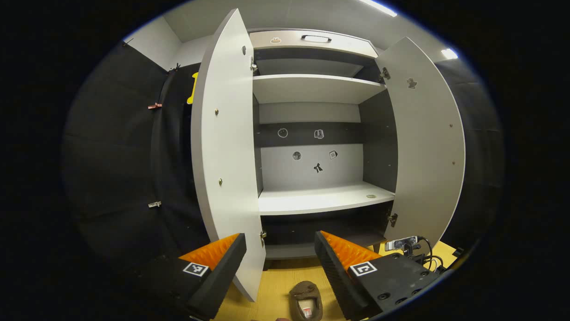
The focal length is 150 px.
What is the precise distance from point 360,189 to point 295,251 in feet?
1.19

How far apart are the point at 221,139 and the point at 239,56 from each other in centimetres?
23.8

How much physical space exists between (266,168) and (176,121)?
739mm

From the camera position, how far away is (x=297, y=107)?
66.0 centimetres

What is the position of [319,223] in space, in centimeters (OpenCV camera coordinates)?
(16.0, 32.6, 61.6)

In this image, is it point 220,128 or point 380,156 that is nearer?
point 220,128

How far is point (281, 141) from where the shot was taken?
0.67 meters

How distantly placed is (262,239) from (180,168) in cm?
77.4

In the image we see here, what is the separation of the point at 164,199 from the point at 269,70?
42.48 inches

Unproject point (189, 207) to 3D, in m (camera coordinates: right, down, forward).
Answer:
(-0.652, 0.360, 0.811)

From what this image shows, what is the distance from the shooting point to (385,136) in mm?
467

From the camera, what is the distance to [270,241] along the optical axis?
1.606 ft

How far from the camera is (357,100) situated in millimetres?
579

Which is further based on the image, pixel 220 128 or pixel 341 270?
pixel 220 128

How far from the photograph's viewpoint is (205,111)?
0.14m

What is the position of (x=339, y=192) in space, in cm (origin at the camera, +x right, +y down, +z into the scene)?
(20.9, 13.5, 52.9)

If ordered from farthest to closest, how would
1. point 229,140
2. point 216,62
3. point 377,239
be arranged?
point 377,239 > point 229,140 > point 216,62

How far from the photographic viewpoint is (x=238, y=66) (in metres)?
0.24

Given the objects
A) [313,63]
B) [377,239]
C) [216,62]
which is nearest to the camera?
[216,62]

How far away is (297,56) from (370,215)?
82.3 cm

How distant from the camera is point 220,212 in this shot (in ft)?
0.52

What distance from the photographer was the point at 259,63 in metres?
0.50
